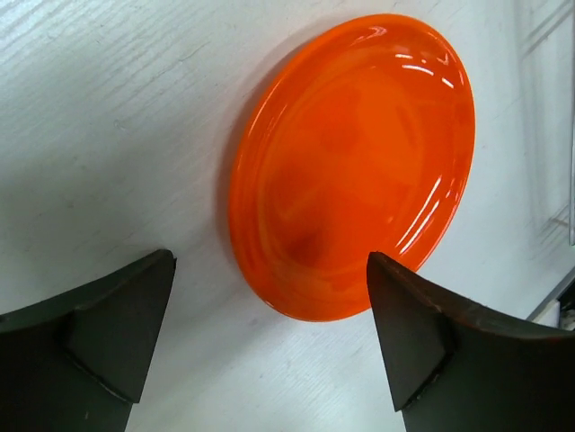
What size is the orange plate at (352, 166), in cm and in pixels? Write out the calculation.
Real size ~ 14.8 cm
Edge pixels: (279, 311), (423, 23)
Size in pixels = sqrt((423 - 279)**2 + (311 - 23)**2) = 322 px
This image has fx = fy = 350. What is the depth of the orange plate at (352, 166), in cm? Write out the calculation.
Depth = focal length * real size / size in pixels = 350 * 14.8 / 322 = 16.1 cm
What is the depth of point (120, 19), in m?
0.110
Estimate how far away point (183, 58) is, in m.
0.124
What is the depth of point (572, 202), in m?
0.339
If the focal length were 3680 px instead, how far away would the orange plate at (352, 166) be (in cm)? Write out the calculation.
Depth = focal length * real size / size in pixels = 3680 * 14.8 / 322 = 169.1 cm
